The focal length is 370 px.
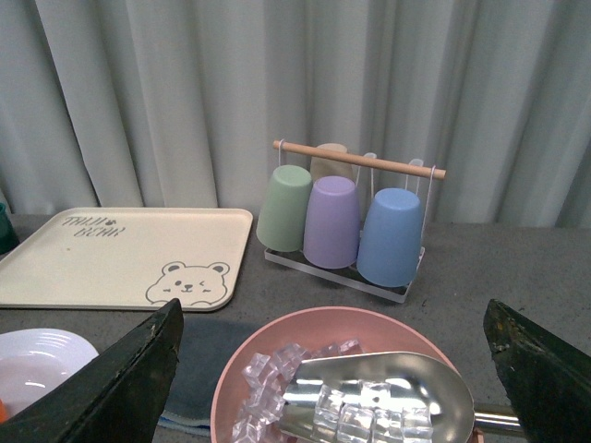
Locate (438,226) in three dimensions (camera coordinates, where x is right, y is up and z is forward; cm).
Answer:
(26.7, -0.1, 69.0)

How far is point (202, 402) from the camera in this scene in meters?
0.371

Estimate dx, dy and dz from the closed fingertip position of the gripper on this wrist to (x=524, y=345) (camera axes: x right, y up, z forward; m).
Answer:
(0.045, -0.005, -0.017)

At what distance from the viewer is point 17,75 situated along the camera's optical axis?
577 mm

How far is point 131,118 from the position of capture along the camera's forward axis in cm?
64.1

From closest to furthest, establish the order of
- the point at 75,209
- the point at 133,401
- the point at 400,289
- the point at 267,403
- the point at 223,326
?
1. the point at 133,401
2. the point at 267,403
3. the point at 223,326
4. the point at 400,289
5. the point at 75,209

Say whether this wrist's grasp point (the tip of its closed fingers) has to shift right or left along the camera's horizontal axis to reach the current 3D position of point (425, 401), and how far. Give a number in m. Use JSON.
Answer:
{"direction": "right", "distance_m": 0.093}

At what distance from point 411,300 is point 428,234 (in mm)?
188

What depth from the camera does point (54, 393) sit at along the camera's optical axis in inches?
2.60

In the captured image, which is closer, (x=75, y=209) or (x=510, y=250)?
(x=510, y=250)

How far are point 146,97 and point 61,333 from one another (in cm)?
36.9

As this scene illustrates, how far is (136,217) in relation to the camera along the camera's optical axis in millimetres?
717

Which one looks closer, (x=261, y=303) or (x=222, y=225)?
(x=261, y=303)

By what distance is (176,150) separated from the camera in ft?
2.113

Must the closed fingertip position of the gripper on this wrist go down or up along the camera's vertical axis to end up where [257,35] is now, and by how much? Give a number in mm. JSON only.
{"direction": "up", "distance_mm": 302}

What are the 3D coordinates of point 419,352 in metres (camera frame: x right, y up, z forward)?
(0.111, -0.113, 0.328)

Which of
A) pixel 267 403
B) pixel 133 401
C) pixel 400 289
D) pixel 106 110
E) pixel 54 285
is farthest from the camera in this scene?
pixel 106 110

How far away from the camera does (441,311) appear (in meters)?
0.498

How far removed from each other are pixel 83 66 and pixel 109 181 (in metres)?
0.205

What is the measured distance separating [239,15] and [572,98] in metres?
0.531

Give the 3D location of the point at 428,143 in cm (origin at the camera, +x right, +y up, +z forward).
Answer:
(22.6, 14.2, 62.9)

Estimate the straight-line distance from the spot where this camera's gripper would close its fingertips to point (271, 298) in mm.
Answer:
433

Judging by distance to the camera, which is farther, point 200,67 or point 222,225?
point 222,225

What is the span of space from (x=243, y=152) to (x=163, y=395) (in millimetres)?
590

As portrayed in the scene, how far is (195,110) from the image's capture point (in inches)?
23.91

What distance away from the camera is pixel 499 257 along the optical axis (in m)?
0.603

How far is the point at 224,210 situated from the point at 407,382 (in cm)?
50.3
